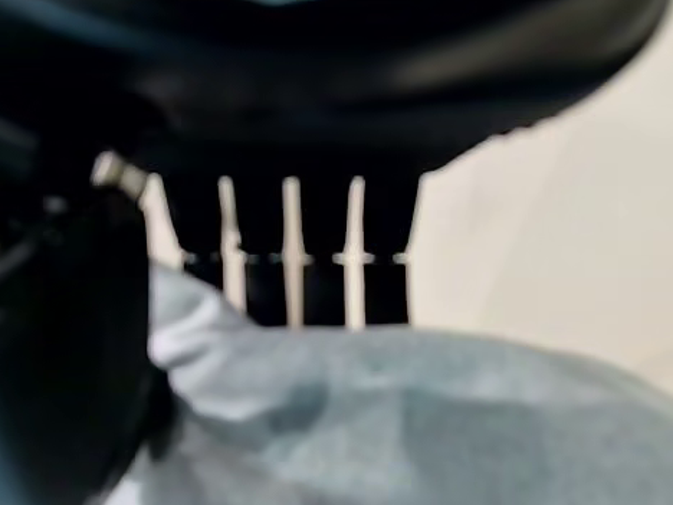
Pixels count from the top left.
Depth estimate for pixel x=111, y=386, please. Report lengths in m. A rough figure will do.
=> 0.08
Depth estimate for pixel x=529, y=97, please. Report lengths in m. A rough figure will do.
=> 0.06
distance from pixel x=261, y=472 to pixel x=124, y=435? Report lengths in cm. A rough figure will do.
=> 4
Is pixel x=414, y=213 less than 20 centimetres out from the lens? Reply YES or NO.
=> YES.
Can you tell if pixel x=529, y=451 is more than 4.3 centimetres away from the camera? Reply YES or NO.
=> YES.
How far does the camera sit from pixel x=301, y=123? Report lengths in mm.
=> 67
